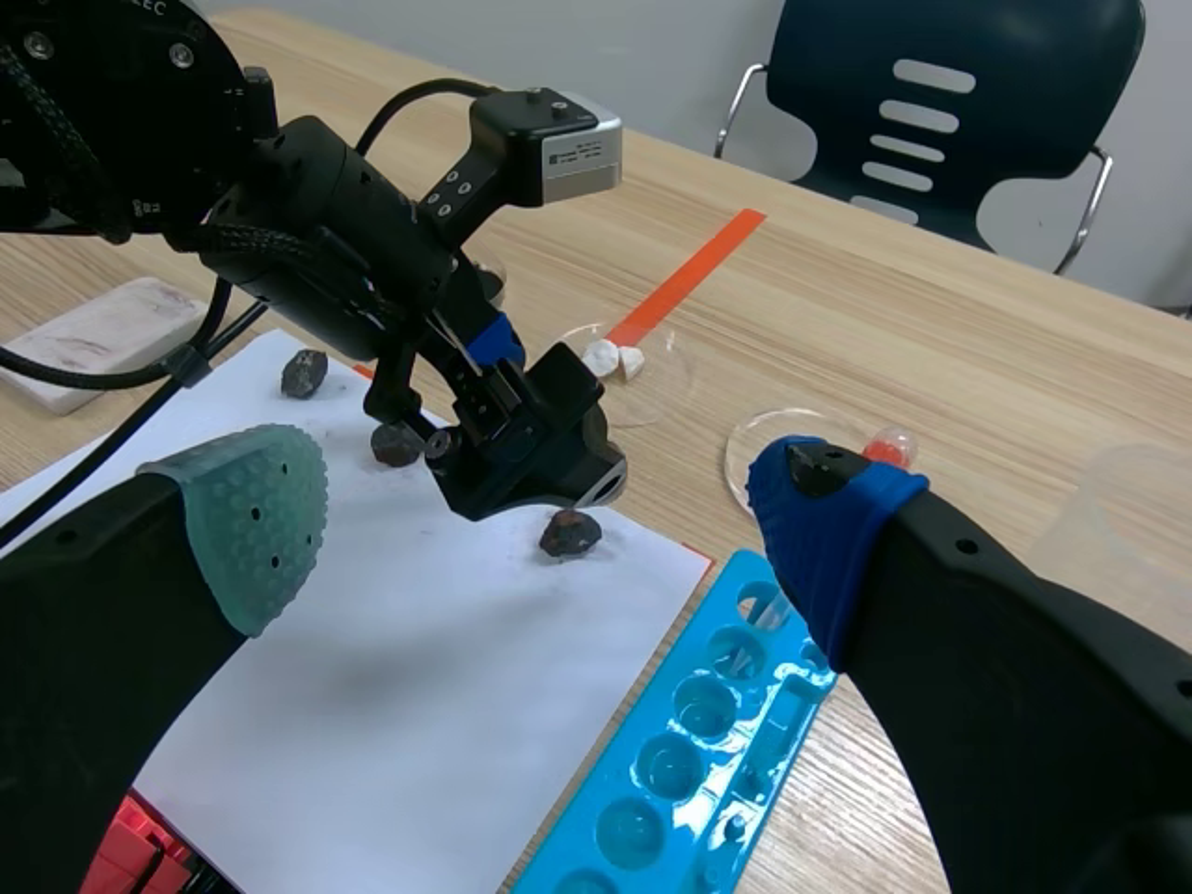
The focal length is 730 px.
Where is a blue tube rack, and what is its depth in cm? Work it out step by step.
Location: (717, 745)
Edges: (624, 717), (769, 813)
Size in pixels = √((769 − 624)² + (813 − 717)²) = 174 px
Physical size ≈ 6.2 cm
Depth = focal length × physical size ÷ size in pixels = 730 × 6.2 ÷ 174 = 26.0 cm
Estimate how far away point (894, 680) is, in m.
0.098
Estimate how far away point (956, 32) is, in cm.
95.4
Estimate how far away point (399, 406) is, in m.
0.264
